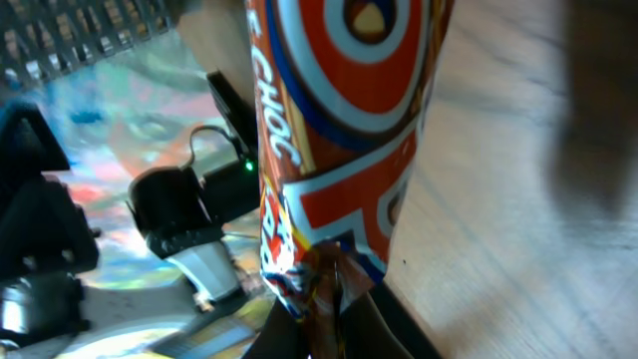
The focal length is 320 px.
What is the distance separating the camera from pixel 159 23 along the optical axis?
367 mm

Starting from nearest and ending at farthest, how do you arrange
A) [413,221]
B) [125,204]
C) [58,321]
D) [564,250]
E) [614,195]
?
1. [614,195]
2. [564,250]
3. [413,221]
4. [58,321]
5. [125,204]

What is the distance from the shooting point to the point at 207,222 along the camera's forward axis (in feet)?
1.120

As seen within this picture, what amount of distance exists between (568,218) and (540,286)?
0.035m

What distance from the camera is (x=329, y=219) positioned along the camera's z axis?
63mm

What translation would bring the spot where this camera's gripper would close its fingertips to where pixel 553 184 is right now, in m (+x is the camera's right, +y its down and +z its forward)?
(0.072, -0.033, 0.003)

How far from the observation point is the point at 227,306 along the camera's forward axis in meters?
0.521

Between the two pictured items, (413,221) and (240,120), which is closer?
(413,221)

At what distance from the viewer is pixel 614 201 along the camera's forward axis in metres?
0.085

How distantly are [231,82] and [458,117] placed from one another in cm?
37.7

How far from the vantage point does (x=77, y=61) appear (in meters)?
0.344

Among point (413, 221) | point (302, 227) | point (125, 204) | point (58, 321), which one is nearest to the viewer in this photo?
point (302, 227)

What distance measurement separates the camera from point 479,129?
0.113m

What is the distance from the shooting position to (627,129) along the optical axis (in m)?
0.076

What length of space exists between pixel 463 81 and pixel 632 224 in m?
0.062

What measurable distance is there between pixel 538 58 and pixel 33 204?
0.922ft

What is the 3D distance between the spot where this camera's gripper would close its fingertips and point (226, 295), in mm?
452

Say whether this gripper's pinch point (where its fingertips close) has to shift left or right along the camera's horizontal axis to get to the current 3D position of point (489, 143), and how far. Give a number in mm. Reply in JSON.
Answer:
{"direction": "right", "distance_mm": 61}

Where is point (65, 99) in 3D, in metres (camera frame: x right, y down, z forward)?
(-0.579, -0.182, 0.739)

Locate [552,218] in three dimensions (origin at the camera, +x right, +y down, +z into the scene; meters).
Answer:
(0.076, 0.013, 0.103)

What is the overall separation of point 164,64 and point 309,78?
0.879m

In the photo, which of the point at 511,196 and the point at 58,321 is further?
the point at 58,321

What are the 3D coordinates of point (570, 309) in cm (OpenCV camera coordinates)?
(8.9, 4.6, 11.2)

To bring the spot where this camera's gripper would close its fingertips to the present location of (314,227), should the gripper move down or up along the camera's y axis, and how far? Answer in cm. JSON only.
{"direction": "up", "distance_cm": 2.5}

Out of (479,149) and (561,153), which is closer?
(561,153)

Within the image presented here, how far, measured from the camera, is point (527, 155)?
101mm

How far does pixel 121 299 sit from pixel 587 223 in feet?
1.660
